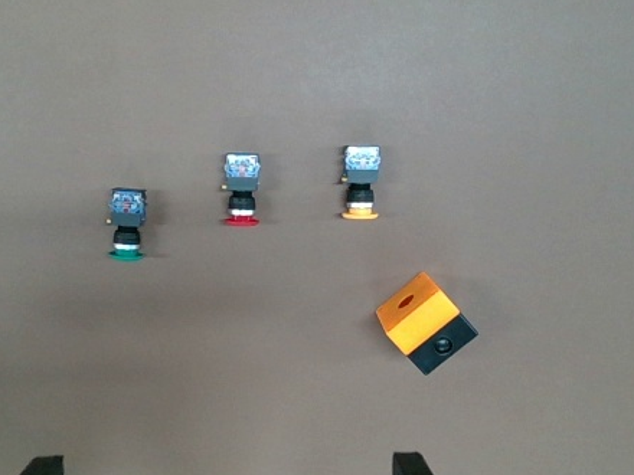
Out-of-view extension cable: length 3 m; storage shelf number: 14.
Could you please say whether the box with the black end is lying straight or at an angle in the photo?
It is lying at an angle.

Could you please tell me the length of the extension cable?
The extension cable is 3 m long.

What is the depth value of the green-capped button near (127,222)?
around 58.7 cm

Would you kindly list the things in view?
There are three push button switches, a yellow-orange and black box, and the dark tips of a gripper on a plain grey-brown surface.

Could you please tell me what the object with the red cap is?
A push button switch

